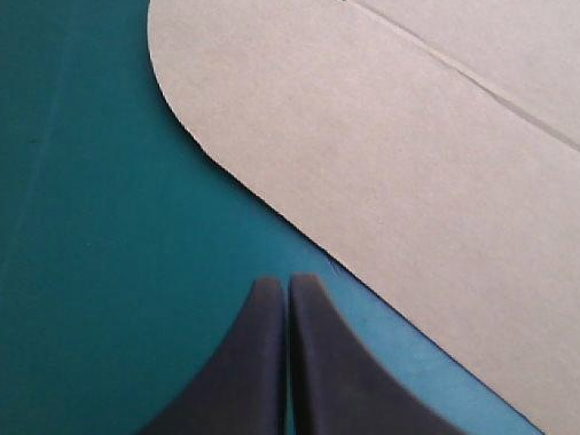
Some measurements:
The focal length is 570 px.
Tell me the distance from the camera to the spot at pixel <18, 0>.
287 mm.

Tell me the distance from the camera to the spot at pixel <206, 321>.
224 mm.

Tell me the distance from the camera to the spot at pixel <283, 370>.
100 mm.

Tell me the distance from the camera to the spot at pixel <126, 434>.
216 mm.

Tell me the distance from the camera to the spot at pixel <68, 244>.
242 mm.

